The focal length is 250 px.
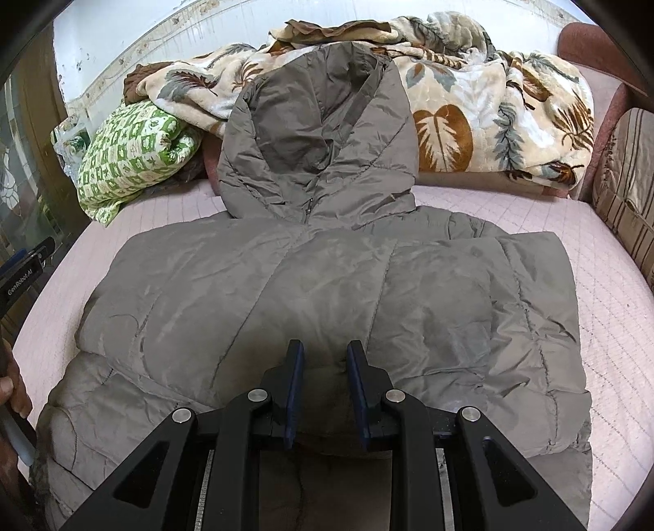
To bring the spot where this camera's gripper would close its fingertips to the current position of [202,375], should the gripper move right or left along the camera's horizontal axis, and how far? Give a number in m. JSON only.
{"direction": "left", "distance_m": 0.069}

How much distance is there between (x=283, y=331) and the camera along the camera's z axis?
0.14 metres

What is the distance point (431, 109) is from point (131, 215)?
2.170 ft

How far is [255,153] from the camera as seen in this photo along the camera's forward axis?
0.940 ft

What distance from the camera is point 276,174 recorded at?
342 millimetres

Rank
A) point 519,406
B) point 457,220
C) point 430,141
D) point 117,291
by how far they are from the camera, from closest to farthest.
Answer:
point 519,406
point 117,291
point 457,220
point 430,141

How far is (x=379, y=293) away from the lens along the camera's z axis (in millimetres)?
144

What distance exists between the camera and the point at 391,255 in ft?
0.54

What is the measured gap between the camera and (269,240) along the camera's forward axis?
189 mm

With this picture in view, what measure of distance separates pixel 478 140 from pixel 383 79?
16.4 cm

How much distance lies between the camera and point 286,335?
0.443 ft

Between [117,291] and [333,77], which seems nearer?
[117,291]

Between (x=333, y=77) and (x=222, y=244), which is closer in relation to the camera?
(x=222, y=244)

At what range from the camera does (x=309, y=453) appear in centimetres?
12.0

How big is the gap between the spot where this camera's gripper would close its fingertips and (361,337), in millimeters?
20

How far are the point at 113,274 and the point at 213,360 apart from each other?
0.654ft

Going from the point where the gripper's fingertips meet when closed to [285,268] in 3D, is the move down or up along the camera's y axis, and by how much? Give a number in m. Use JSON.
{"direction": "up", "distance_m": 0.045}

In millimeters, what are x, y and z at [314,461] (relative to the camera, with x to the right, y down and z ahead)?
(-5, 103, 117)

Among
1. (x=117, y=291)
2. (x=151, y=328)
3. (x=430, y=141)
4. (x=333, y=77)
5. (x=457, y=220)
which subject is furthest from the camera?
(x=430, y=141)

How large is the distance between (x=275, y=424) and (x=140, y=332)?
140mm

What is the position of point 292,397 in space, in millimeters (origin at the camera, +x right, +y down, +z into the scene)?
(-10, 38, 77)

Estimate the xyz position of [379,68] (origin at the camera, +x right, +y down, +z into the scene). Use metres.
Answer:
(0.075, -0.281, 0.236)

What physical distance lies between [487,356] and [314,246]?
13.6 centimetres

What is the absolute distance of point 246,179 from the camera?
0.30 metres

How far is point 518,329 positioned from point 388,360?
3.81 inches

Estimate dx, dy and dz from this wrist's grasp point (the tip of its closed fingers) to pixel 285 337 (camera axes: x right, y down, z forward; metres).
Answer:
(-0.022, -0.006, 0.006)
